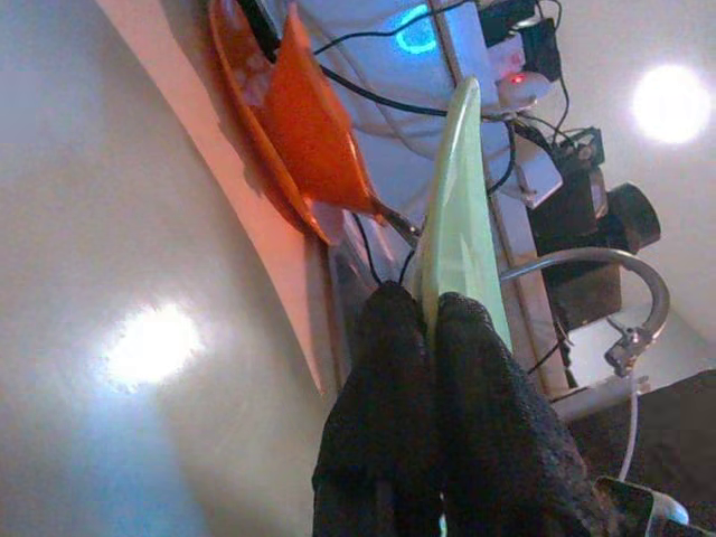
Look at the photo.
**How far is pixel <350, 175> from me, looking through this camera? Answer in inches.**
12.6 in

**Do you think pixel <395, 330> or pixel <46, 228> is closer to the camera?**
Pixel <395, 330>

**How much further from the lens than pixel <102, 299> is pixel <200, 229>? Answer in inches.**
2.8 in

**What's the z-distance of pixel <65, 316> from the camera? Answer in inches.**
3.9 in

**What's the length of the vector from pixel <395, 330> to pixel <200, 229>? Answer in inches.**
5.2 in

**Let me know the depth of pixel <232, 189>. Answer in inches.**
9.4 in

